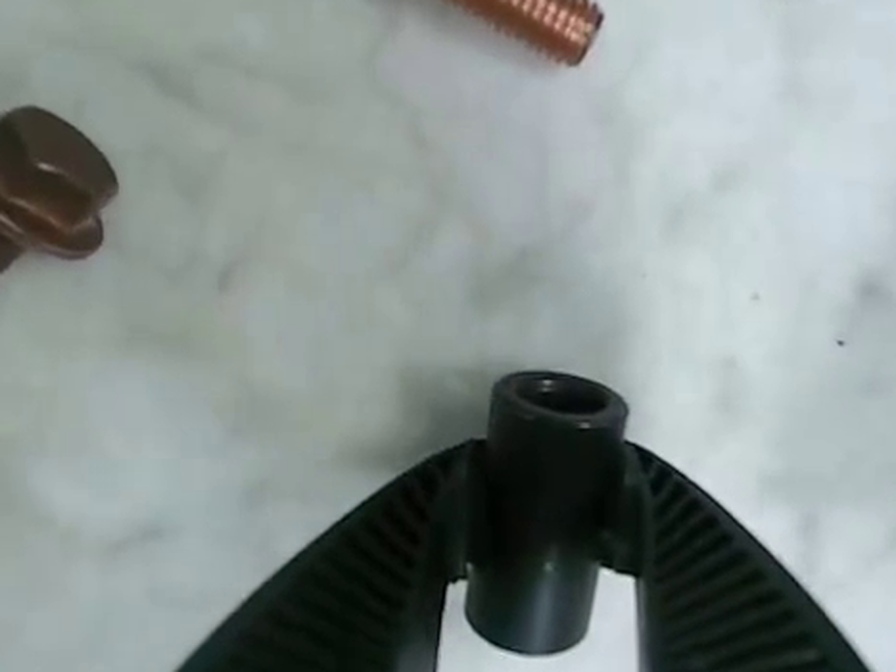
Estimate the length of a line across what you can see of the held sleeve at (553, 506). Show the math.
Actual span ≈ 3.7 cm
Endpoints: (550, 654), (557, 374)
Span in the image = √((557 - 550)² + (654 - 374)²) = 280 px
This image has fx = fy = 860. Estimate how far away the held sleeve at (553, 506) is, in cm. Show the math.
Distance from the camera = focal length × actual span / span in the image = 860 × 3.7 / 280 = 11.4 cm
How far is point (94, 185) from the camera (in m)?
0.102
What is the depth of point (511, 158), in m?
0.114
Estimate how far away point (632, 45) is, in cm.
11.3
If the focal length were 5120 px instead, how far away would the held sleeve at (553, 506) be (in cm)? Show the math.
Distance from the camera = focal length × actual span / span in the image = 5120 × 3.7 / 280 = 67.7 cm
